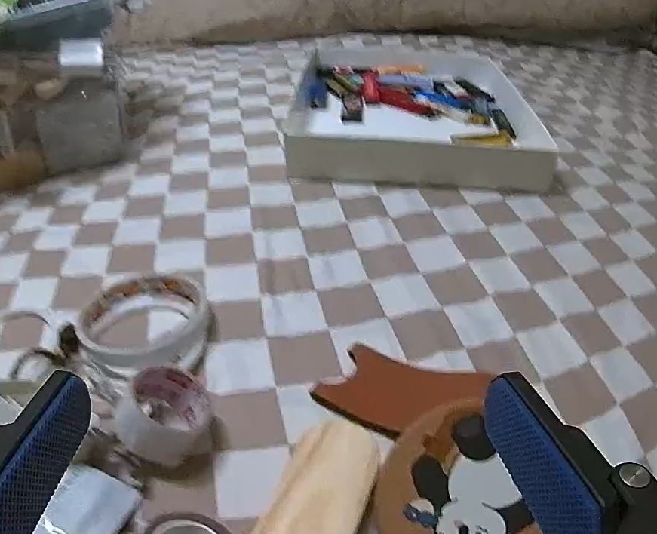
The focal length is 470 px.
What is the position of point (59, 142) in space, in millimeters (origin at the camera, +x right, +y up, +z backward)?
(-295, 135, -437)

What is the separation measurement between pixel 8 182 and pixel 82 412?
47.1 centimetres

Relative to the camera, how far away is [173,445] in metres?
0.201

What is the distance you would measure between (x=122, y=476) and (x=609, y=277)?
0.367 metres

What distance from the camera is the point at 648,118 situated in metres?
0.593

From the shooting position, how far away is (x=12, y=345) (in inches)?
10.42

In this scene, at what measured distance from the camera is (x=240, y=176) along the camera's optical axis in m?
0.440

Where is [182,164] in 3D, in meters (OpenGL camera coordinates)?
(-0.151, 0.107, -0.459)

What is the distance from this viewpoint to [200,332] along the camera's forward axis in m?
0.271

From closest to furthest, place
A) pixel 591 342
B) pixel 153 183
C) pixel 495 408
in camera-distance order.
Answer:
pixel 495 408 → pixel 591 342 → pixel 153 183

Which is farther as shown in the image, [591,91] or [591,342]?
[591,91]

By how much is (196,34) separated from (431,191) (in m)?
0.641

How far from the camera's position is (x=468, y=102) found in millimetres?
572

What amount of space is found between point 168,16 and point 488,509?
94.3cm

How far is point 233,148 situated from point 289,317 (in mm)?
258

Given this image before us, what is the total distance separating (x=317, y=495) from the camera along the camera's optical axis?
185 mm

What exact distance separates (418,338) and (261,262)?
0.130 metres

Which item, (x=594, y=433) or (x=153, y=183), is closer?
(x=594, y=433)

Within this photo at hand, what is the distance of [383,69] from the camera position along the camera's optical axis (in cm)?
63.7

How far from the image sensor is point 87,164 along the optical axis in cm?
46.9

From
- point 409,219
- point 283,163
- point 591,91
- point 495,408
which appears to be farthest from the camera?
point 591,91

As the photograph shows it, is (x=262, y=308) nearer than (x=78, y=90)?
Yes

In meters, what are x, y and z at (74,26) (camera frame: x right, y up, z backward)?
(-0.251, 0.239, -0.368)
